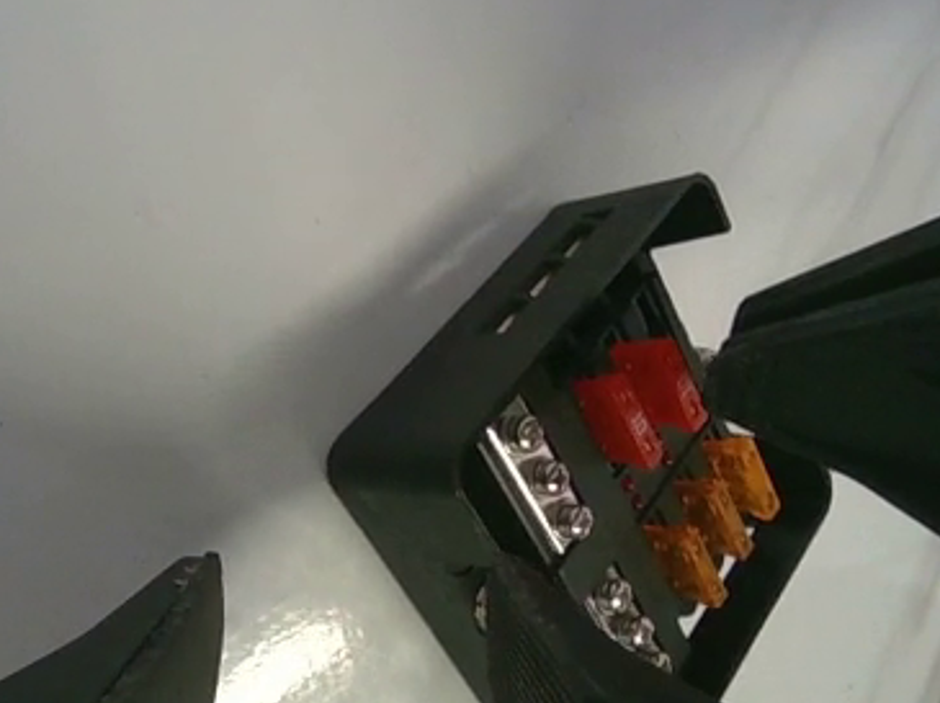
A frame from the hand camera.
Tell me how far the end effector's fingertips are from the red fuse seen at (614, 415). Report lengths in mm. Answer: 63 millimeters
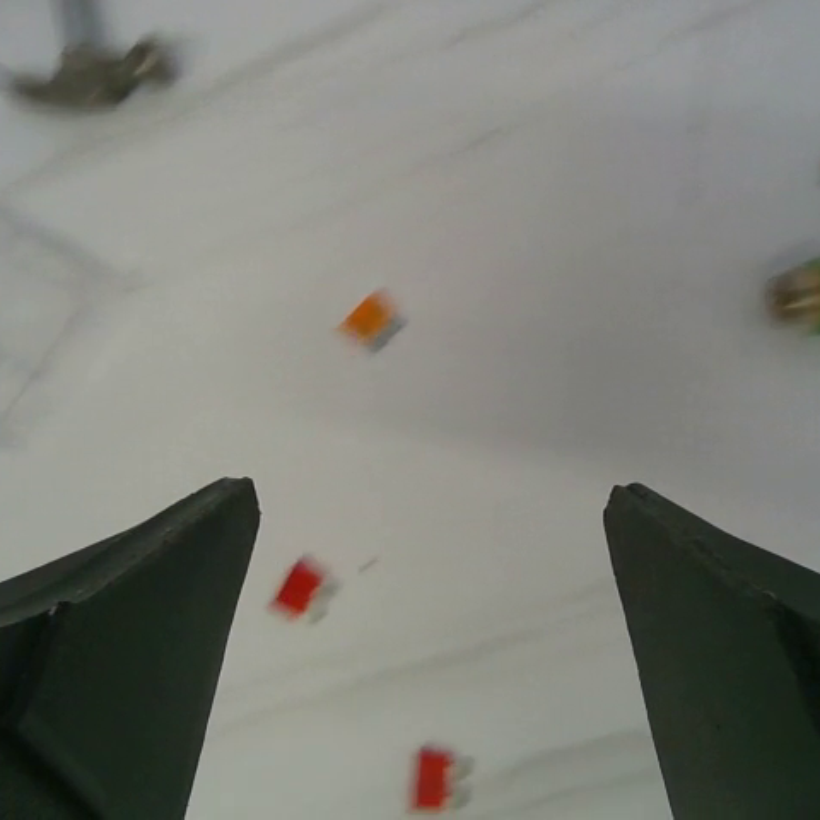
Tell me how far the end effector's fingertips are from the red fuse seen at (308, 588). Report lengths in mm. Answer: 122 millimeters
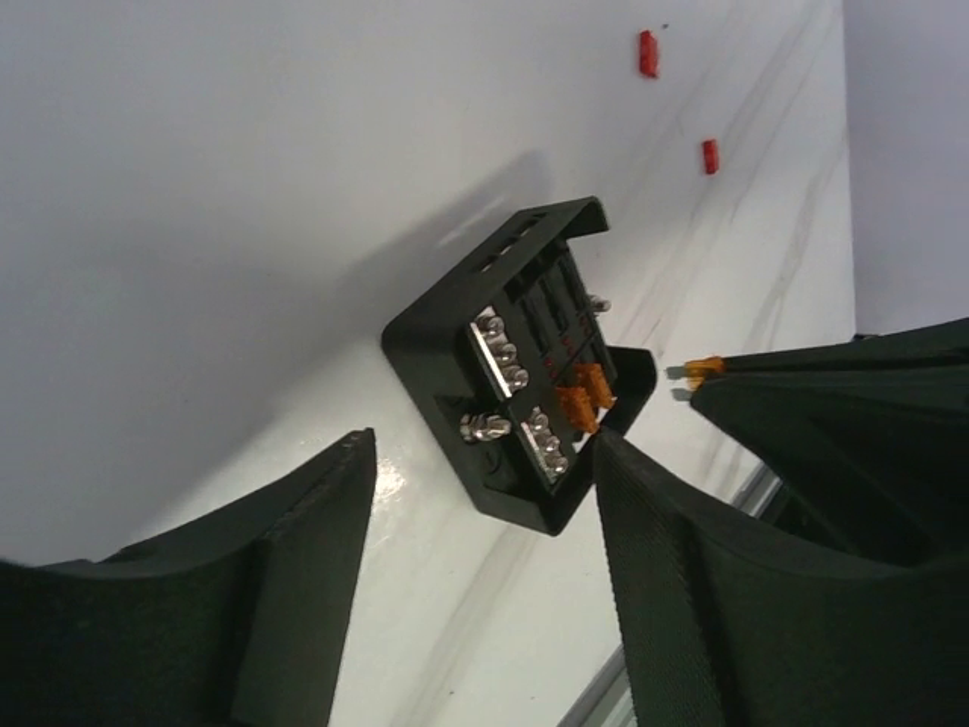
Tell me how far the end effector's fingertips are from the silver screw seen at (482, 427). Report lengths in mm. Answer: 41 millimeters
